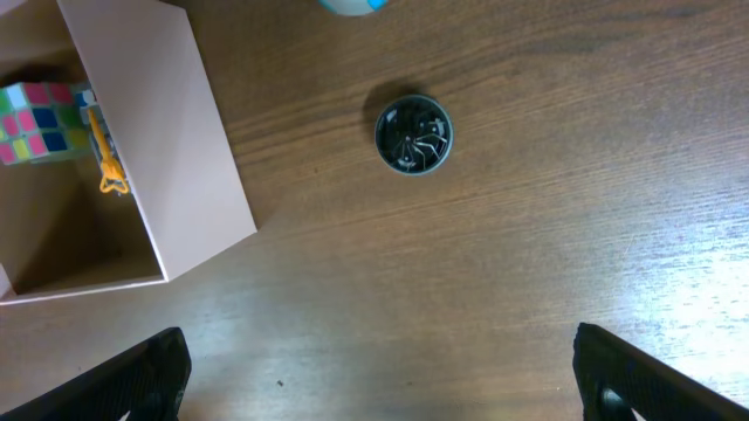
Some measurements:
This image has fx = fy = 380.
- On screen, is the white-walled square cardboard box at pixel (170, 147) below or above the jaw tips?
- The white-walled square cardboard box at pixel (170, 147) appears above the jaw tips in the photo.
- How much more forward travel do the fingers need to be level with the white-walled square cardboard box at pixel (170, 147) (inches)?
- 7.6 in ahead.
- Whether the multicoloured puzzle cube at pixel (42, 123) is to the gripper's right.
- no
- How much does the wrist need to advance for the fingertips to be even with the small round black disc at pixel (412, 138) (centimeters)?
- 17.9 cm or so.
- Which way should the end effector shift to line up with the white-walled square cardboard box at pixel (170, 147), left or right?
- Left.
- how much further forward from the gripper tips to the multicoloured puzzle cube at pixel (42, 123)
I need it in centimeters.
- 23.5 cm more.
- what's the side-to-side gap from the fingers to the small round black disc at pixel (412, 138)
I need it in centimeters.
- About 2.6 cm to the right.
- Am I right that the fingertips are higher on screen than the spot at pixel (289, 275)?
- No.
